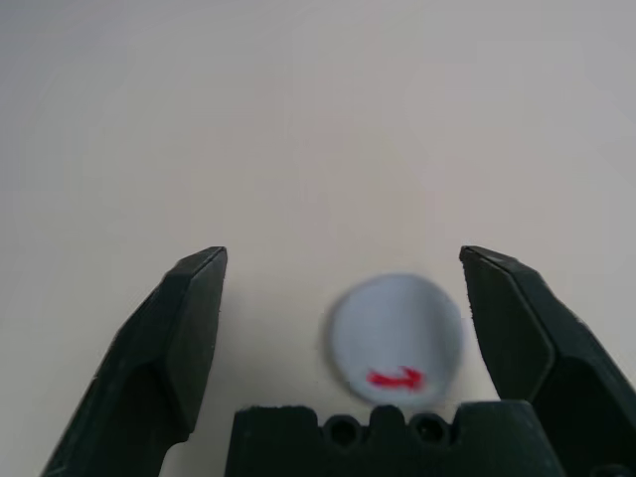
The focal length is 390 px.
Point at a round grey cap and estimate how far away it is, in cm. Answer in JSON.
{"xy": [397, 338], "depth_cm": 14.0}
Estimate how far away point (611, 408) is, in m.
0.065
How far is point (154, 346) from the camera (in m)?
0.075
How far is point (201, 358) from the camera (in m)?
0.095
